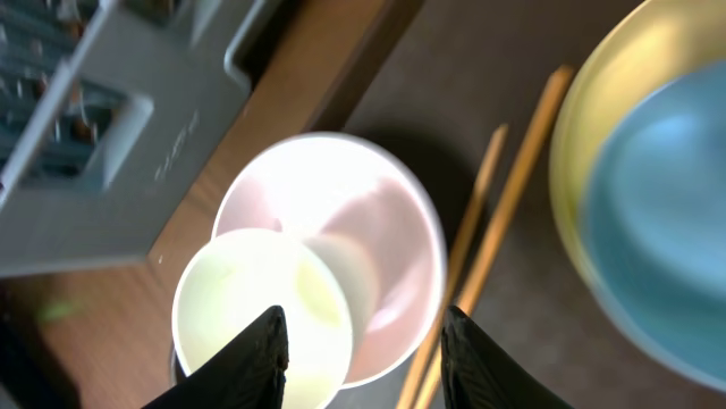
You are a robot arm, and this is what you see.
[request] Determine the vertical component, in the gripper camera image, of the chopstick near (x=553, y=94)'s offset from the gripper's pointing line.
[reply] up: 1.7 inches
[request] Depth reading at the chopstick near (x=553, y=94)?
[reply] roughly 7.4 inches
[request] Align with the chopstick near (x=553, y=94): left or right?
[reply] right
